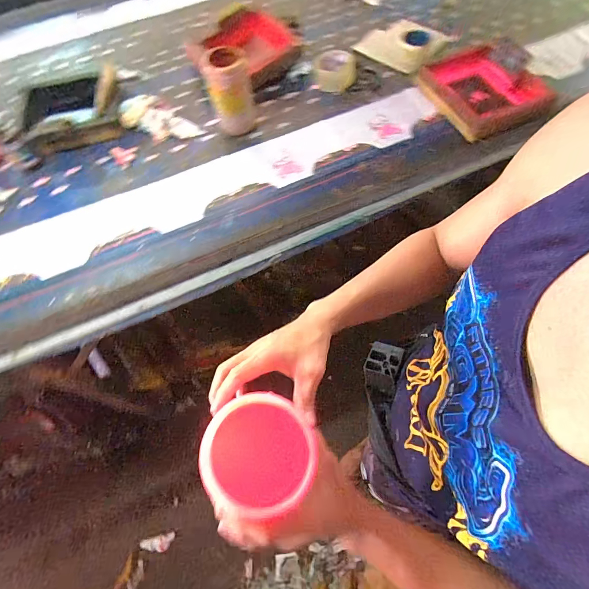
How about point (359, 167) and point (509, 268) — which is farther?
point (359, 167)

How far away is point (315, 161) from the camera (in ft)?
2.692

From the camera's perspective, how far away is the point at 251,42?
102.5 centimetres

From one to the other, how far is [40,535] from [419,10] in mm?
2170

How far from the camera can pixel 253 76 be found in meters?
0.914

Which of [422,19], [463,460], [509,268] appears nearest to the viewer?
[509,268]

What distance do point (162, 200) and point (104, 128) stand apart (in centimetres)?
26.5

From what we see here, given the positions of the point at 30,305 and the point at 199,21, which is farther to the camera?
the point at 199,21

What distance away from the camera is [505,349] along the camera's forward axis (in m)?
0.294

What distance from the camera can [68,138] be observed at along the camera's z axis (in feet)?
2.723

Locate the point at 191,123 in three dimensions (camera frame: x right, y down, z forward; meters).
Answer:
(-0.261, -0.434, 0.869)

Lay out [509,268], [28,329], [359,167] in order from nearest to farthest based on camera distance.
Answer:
[509,268], [28,329], [359,167]

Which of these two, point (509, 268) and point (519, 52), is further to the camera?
point (519, 52)

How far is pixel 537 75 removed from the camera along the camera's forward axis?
868 mm

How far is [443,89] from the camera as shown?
0.889 m

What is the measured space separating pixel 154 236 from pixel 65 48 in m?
0.848

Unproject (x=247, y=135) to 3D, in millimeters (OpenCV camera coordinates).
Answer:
(-119, -401, 863)

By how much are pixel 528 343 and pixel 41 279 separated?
2.736 feet

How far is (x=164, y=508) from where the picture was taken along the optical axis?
1.263 m

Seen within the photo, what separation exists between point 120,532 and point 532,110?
1858mm

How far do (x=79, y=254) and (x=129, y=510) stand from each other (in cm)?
106.5

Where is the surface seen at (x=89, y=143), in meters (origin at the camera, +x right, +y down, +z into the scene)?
(-0.512, -0.376, 0.855)

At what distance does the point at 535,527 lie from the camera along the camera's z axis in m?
0.235
